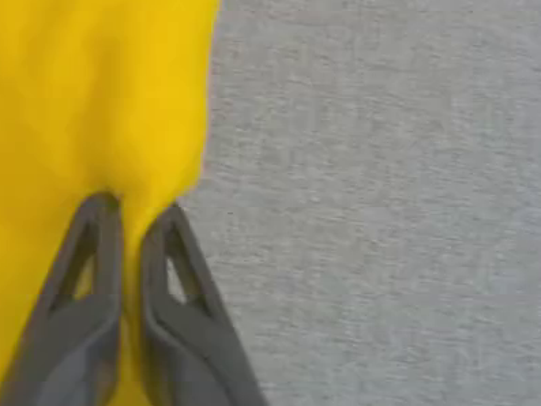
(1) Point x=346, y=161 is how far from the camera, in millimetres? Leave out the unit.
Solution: 209
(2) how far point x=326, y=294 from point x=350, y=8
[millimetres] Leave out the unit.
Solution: 91
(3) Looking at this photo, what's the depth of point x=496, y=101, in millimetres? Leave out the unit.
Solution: 236
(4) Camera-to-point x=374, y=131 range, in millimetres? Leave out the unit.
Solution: 215
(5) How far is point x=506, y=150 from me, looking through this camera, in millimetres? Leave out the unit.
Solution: 233
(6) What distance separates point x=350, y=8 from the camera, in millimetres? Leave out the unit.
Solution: 223
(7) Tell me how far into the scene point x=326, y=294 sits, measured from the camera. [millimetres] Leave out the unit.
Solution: 198
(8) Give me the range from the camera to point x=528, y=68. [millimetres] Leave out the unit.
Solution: 245
